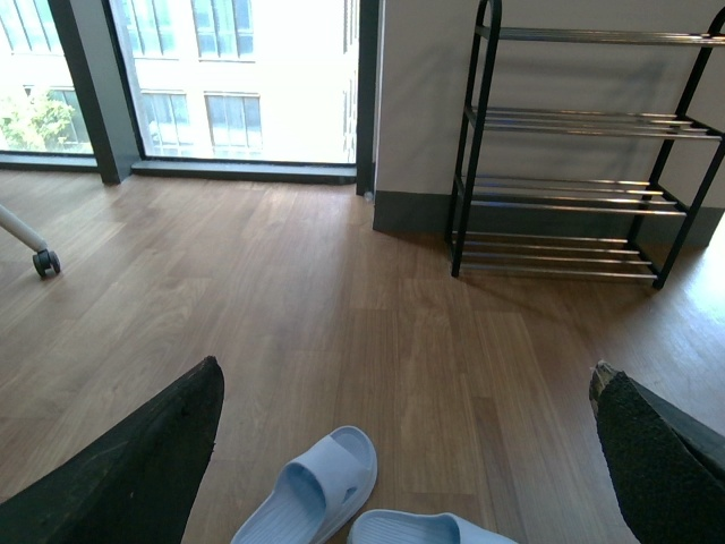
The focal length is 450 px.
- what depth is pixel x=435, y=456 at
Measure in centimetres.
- Close to 64.0 cm.
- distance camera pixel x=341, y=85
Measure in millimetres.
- Estimated at 1600 mm.
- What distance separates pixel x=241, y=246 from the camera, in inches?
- 46.2 in, roughly.
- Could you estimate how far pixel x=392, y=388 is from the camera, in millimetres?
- Close to 747 mm.
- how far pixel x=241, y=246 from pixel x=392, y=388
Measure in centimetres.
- roughly 61.8 cm
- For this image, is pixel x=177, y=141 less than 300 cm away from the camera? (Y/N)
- Y
